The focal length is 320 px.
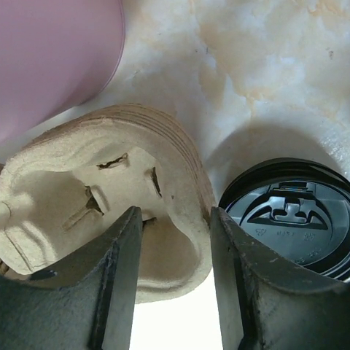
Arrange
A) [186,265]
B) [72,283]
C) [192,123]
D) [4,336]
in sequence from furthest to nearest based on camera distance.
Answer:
1. [192,123]
2. [186,265]
3. [72,283]
4. [4,336]

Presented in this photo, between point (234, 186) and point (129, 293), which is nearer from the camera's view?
point (129, 293)

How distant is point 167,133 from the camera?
0.145 m

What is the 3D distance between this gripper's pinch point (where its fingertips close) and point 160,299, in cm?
5.3

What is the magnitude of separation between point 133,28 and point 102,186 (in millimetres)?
98

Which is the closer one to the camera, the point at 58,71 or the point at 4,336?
the point at 4,336

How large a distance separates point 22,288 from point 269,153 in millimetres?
188

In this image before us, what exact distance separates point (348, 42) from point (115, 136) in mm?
139

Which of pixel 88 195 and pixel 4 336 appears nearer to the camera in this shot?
pixel 4 336

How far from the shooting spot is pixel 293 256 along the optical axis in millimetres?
212

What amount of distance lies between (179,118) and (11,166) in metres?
0.105

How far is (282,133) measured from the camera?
20.1 cm

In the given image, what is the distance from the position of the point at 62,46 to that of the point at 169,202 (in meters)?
0.081

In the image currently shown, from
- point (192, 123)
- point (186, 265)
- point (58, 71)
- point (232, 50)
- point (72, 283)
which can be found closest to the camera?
point (72, 283)

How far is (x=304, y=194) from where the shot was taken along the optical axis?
0.614ft

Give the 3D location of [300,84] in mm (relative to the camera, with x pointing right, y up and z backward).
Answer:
(74, 54, -187)

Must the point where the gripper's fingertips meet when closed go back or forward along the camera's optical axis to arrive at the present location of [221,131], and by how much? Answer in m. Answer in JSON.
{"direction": "forward", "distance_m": 0.058}

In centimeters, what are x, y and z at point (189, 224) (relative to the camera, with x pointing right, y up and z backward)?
(0.7, -2.3, -14.9)

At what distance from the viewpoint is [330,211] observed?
18.9 cm

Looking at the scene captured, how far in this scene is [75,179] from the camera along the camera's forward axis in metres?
0.190

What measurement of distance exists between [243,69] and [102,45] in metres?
0.083

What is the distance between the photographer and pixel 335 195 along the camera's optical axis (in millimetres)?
182

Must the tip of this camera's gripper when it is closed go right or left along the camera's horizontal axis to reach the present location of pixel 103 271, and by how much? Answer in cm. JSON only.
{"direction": "left", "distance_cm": 1.8}

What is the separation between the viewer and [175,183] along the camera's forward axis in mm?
144

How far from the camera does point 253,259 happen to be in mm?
87

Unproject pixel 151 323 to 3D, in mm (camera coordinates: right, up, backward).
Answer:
(-22, -139, -293)

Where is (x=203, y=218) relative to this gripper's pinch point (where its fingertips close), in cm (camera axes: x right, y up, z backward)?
(1.3, -0.1, 0.1)
